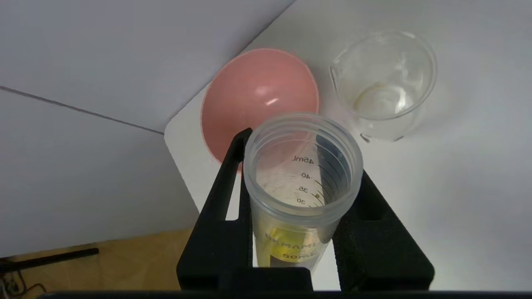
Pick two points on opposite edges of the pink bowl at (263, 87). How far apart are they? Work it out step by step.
Actual span ~ 14.5 cm
Edge pixels: (201, 123), (308, 68)
Span in the image = sqrt((308 - 201)**2 + (123 - 68)**2) = 120 px
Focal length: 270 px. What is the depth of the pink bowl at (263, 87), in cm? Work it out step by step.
Depth = focal length * actual span / span in the image = 270 * 14.5 / 120 = 32.6 cm
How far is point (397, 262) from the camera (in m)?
0.066
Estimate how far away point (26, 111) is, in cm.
29.9
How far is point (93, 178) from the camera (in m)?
0.456
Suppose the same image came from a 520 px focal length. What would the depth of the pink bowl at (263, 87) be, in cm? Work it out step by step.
Depth = focal length * actual span / span in the image = 520 * 14.5 / 120 = 62.8 cm
